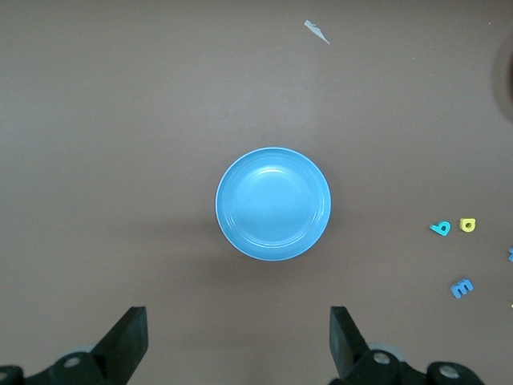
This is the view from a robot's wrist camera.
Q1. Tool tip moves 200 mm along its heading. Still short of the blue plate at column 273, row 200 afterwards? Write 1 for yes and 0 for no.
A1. 1

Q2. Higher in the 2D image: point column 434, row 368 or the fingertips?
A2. the fingertips

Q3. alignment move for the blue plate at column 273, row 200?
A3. 35 mm right, 21 mm up

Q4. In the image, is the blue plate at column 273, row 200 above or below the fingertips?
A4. above

